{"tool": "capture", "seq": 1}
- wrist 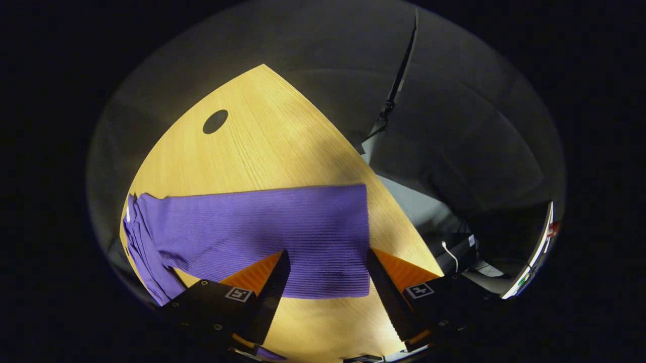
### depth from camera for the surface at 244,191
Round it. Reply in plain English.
In this image, the depth of the surface at 244,191 is roughly 17 cm.

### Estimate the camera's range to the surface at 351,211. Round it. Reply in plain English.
The camera sees the surface at 351,211 at a depth of 15 cm.

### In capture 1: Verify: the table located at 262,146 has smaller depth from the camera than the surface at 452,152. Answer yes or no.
yes

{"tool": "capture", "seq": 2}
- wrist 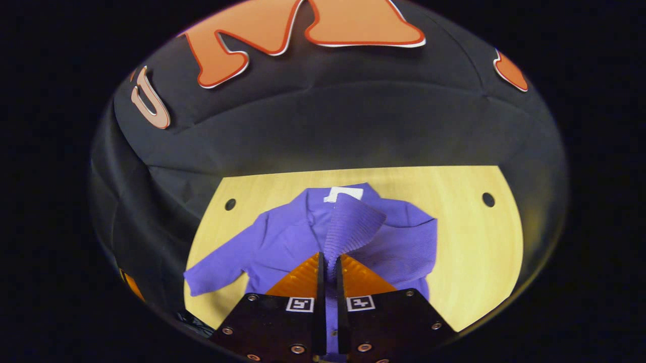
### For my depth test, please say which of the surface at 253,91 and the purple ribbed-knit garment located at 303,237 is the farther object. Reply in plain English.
Of the surface at 253,91 and the purple ribbed-knit garment located at 303,237, the more remote from the camera is the purple ribbed-knit garment located at 303,237.

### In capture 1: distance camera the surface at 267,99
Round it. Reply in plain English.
The camera sees the surface at 267,99 at a depth of 21 cm.

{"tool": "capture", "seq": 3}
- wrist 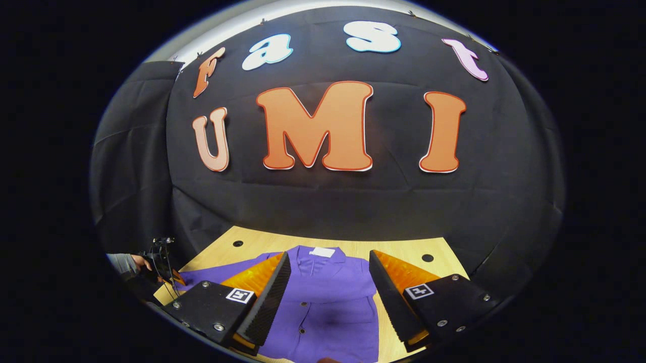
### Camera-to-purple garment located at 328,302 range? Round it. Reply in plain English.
The camera is separated from the purple garment located at 328,302 by 35 cm.

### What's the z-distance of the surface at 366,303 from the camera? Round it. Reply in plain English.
From where the picture was taken, the surface at 366,303 is about 34 cm away.

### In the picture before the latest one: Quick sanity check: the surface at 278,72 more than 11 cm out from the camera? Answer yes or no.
yes

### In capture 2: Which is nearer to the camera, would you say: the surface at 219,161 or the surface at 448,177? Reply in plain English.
Of the surface at 448,177 and the surface at 219,161, the one nearer the lens is the surface at 448,177.

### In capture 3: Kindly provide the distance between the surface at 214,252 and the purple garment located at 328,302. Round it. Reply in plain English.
Taking depth into account, the surface at 214,252 and the purple garment located at 328,302 are 54 cm apart.

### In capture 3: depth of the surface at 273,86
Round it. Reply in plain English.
The camera sees the surface at 273,86 at a depth of 39 cm.

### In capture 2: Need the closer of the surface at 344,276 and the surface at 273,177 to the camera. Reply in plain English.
The surface at 344,276 and the surface at 273,177 differ in depth, and the closer of them is the surface at 344,276.

